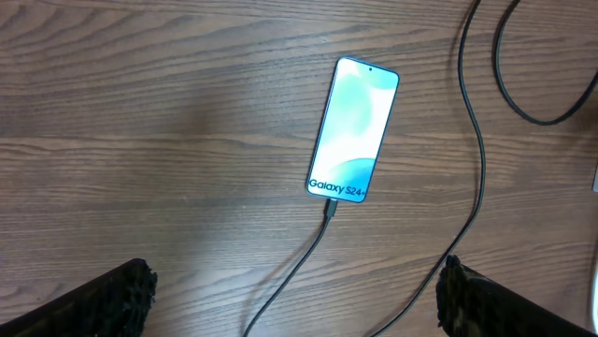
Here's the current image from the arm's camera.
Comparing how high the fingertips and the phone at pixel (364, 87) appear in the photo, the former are lower.
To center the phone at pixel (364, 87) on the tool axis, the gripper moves 7.3 cm right and 0.4 cm up.
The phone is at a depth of 34.0 cm.
